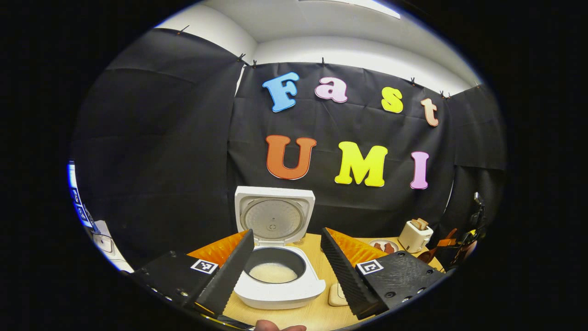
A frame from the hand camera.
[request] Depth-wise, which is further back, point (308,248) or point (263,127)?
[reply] Point (263,127).
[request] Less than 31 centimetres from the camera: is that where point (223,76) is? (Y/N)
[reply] N.
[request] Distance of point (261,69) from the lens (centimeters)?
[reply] 84.7 centimetres.
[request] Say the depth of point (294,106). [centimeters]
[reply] 84.8 centimetres.
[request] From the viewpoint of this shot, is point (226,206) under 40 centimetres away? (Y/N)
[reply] N.
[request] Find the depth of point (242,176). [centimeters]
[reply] 90.8 centimetres.
